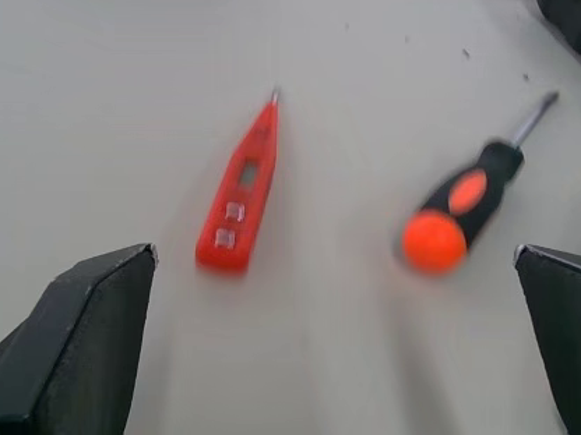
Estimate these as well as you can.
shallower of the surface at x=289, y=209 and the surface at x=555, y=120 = surface at x=289, y=209
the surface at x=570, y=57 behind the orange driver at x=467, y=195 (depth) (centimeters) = 14
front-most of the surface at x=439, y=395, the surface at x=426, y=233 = surface at x=439, y=395
